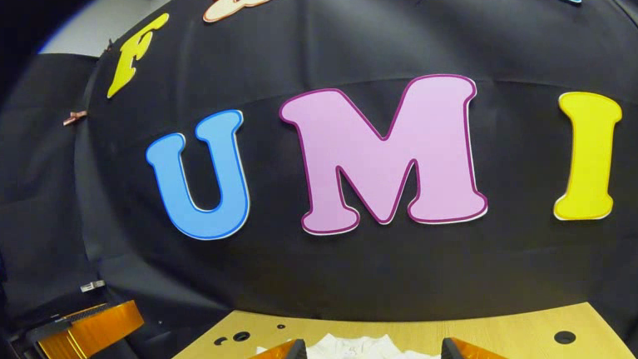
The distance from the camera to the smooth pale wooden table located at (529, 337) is 33cm.
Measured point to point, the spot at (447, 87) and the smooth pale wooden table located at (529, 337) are 60cm apart.
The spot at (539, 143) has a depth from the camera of 36cm.
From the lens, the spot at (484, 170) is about 40cm away.
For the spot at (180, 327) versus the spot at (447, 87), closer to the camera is the spot at (447, 87).
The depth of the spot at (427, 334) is 47cm.
